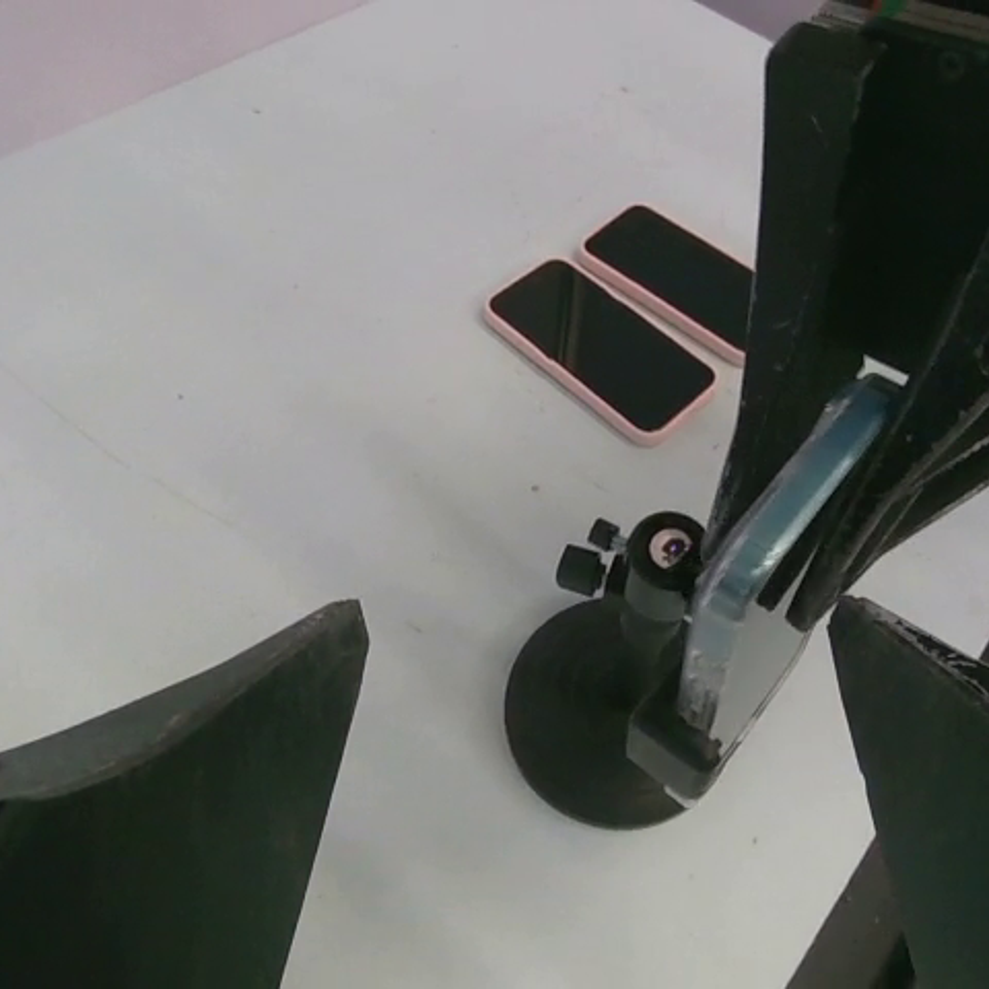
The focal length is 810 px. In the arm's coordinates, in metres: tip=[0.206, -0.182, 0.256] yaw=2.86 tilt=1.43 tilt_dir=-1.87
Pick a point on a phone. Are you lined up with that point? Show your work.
Phone: pixel (612, 359)
Spot straight below the gripper: (549, 835)
Offset right in the image ~ 0.031 m
Offset up in the image ~ 0.281 m
Image right, in the arm's axes = (cos(yaw), sin(yaw)) = (cos(2.86), sin(2.86)) = (-0.961, 0.278)
Image up, in the arm's axes = (-sin(yaw), cos(yaw)) = (-0.278, -0.961)
Move = offset right * image right + offset up * image up = 0.031 * (-0.961, 0.278) + 0.281 * (-0.278, -0.961) = (-0.108, -0.261) m
New position = tip + move = (0.206, -0.182) + (-0.108, -0.261) = (0.098, -0.443) m
Length of the move = sqrt((-0.108)**2 + (-0.261)**2) = 0.282 m
Lined up (within 0.02 m)? 0.282 >= 0.02, so no
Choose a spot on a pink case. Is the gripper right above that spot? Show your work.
Pink case: pixel (499, 324)
Spot straight below the gripper: (549, 835)
Offset right in the image ~ -0.042 m
Offset up in the image ~ 0.305 m
Image right, in the arm's axes = (cos(yaw), sin(yaw)) = (cos(2.86), sin(2.86)) = (-0.961, 0.278)
Image up, in the arm's axes = (-sin(yaw), cos(yaw)) = (-0.278, -0.961)
Move = offset right * image right + offset up * image up = -0.042 * (-0.961, 0.278) + 0.305 * (-0.278, -0.961) = (-0.044, -0.305) m
New position = tip + move = (0.206, -0.182) + (-0.044, -0.305) = (0.162, -0.487) m
Length of the move = sqrt((-0.044)**2 + (-0.305)**2) = 0.308 m
Lined up (within 0.02 m)? 0.308 >= 0.02, so no
